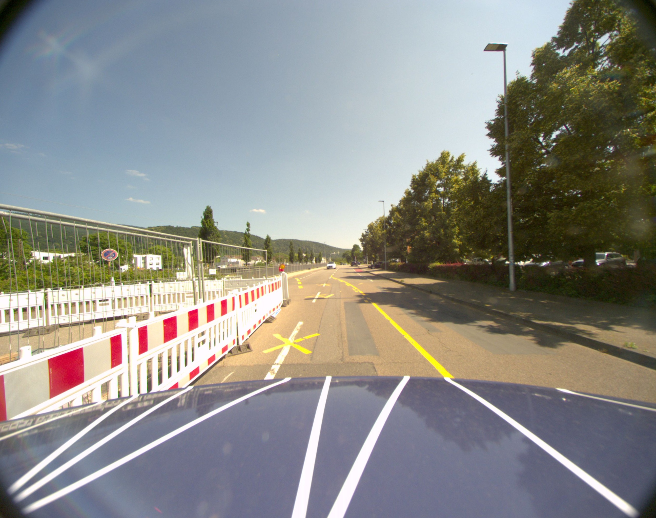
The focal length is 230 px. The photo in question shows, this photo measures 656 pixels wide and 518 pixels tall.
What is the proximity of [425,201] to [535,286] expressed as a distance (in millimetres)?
14573

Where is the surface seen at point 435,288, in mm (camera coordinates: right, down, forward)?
(5670, 1460, 12280)

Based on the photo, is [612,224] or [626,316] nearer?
[626,316]

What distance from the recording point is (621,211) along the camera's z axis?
6.06 m

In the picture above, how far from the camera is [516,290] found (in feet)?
30.7

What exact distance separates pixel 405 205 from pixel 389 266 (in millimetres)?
11287

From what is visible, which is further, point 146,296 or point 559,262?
point 559,262

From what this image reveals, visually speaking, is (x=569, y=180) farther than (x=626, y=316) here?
Yes

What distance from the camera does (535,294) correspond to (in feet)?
28.5

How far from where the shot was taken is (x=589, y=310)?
21.3 feet

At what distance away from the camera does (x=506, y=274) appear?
9993mm

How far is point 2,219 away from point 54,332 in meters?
93.4

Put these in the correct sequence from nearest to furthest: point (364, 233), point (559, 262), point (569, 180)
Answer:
1. point (569, 180)
2. point (559, 262)
3. point (364, 233)

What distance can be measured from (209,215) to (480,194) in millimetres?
17836

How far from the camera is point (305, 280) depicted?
854 inches

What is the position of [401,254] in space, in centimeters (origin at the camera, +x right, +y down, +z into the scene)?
(1006, -102, 3193)

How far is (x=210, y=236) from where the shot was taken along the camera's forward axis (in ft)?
57.0

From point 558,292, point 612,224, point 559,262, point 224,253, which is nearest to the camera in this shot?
point 224,253

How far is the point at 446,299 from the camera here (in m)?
9.25

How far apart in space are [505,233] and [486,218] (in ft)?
3.48

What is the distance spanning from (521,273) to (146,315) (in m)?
14.0

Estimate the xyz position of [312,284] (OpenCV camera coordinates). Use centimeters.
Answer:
(-127, 173, 1750)

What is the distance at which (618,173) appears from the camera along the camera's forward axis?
22.6 feet
